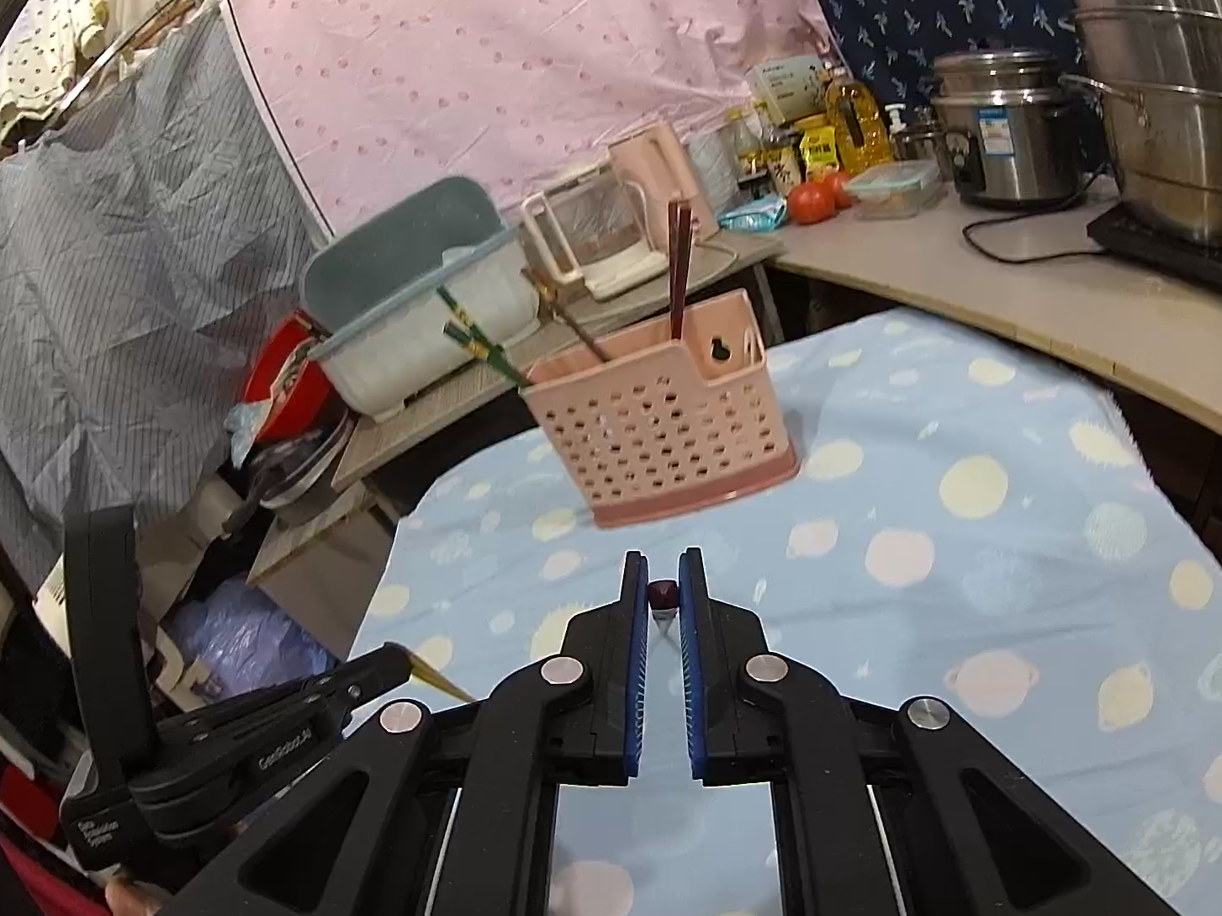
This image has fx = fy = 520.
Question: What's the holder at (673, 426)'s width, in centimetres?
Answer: 18.0 cm.

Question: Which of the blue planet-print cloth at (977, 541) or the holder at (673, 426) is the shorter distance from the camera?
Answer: The blue planet-print cloth.

